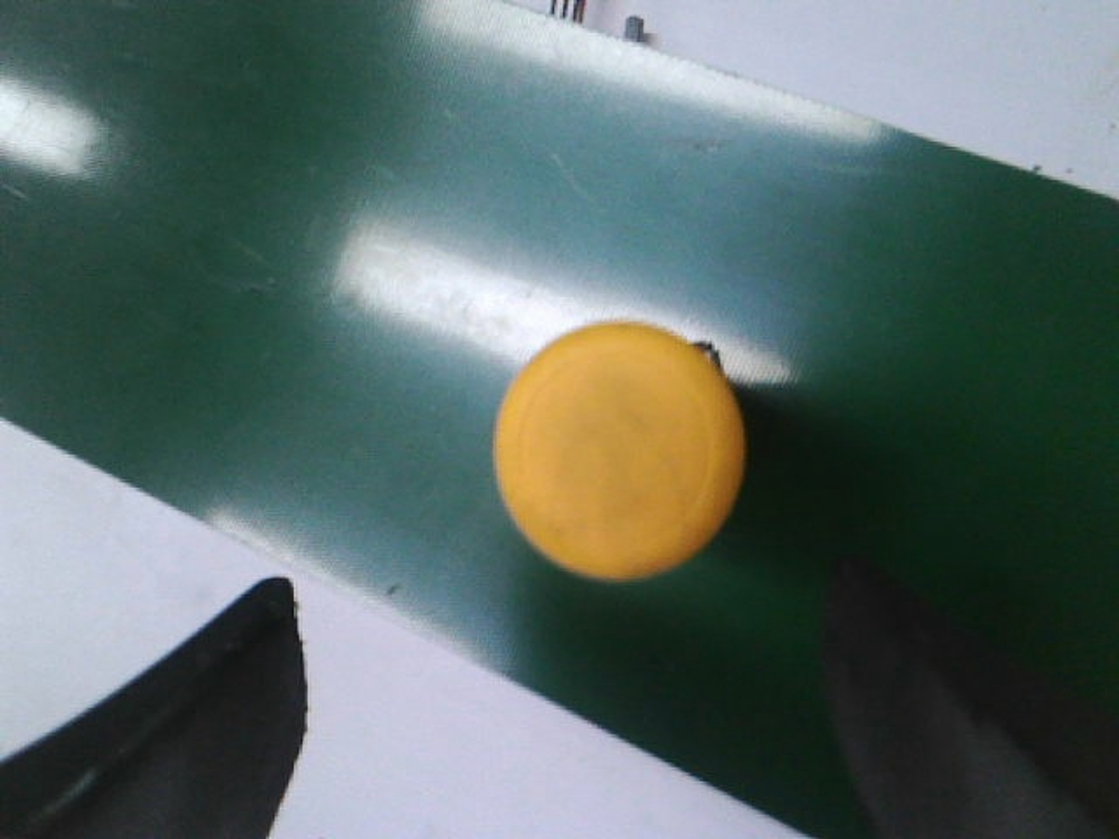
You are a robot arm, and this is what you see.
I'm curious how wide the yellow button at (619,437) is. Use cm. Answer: It measures about 4 centimeters.
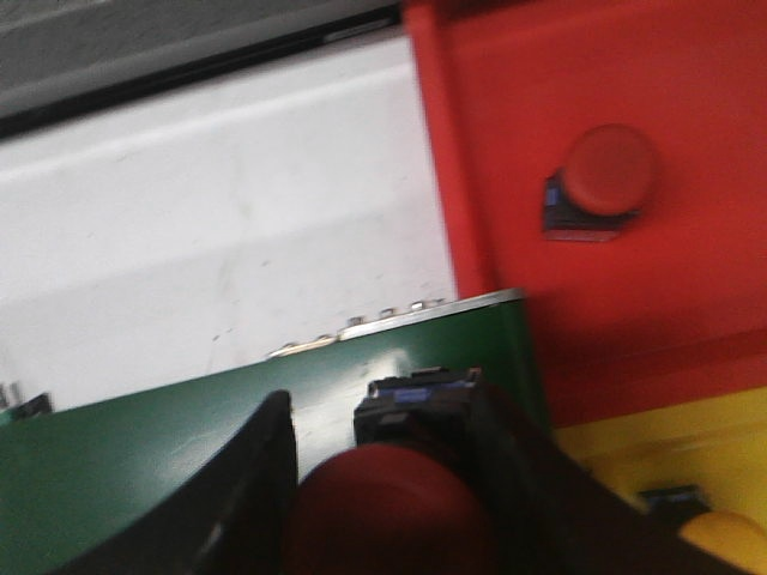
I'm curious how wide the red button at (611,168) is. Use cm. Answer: It measures about 4 centimeters.
